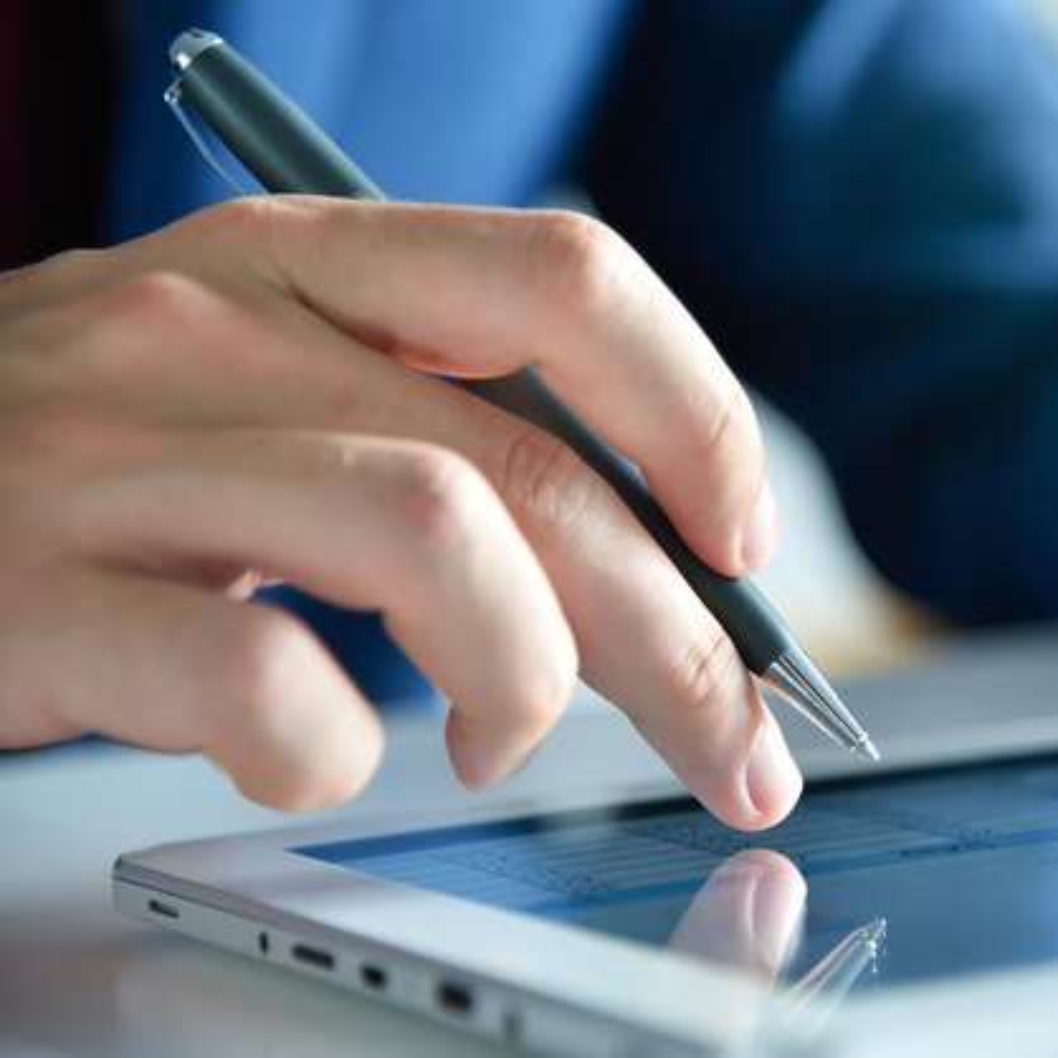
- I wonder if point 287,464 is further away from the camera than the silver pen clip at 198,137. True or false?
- false
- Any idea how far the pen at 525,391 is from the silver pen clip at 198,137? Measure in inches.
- Estimated: 2.7 in.
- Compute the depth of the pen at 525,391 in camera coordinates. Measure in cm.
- Somewhere near 41.1 cm.
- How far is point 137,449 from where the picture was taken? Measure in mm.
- Depth: 386 mm.
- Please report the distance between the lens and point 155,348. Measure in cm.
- Its depth is about 39.1 cm.
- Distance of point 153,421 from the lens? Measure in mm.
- I'd estimate 389 mm.
